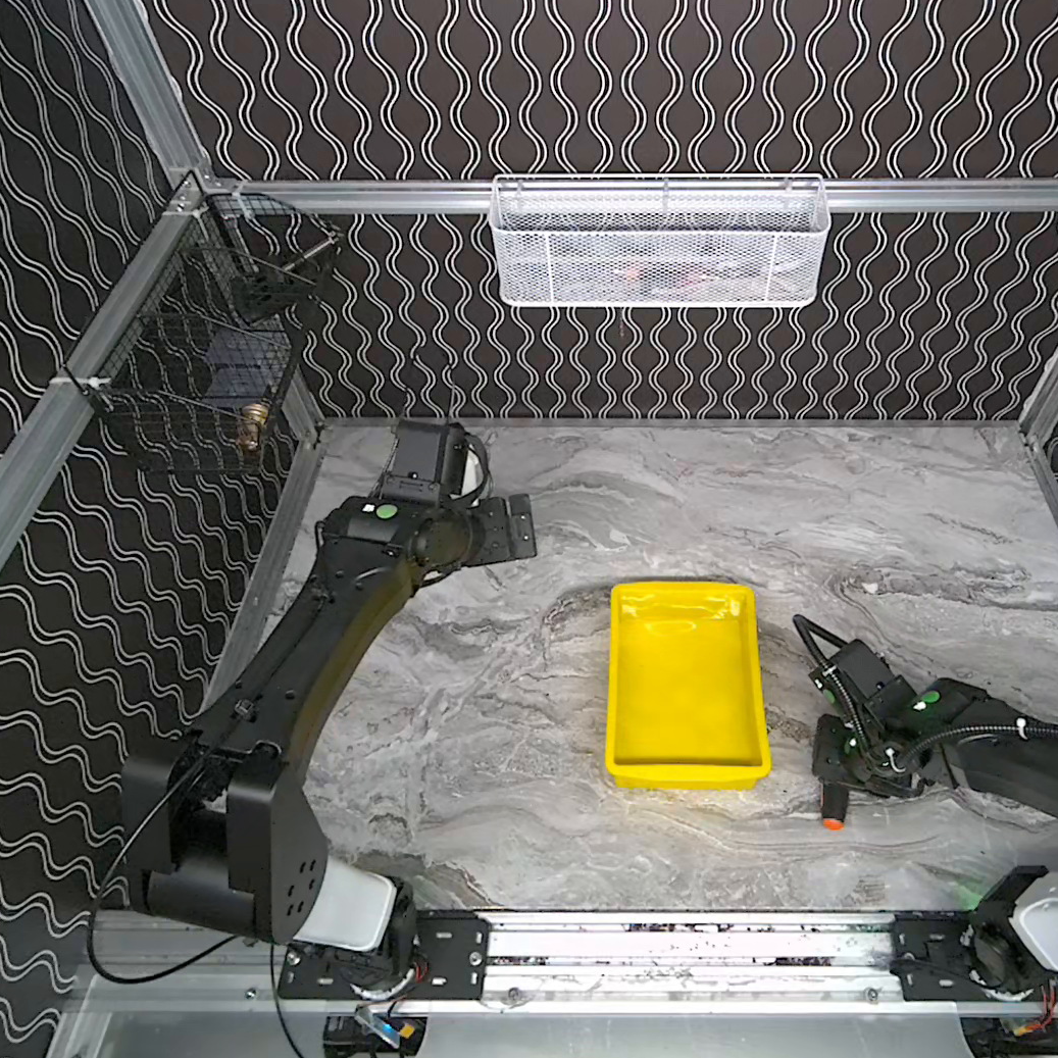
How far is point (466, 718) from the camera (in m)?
0.926
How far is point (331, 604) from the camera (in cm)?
51.8
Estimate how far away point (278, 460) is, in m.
1.189
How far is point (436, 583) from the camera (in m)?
0.733
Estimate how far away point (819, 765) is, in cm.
78.7
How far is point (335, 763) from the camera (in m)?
0.888
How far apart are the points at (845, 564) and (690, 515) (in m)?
0.230
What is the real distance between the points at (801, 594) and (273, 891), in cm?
74.8
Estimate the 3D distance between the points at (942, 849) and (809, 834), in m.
0.144
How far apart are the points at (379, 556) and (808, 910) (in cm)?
58.2
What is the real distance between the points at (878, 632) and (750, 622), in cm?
19.3
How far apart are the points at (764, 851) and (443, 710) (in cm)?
40.8
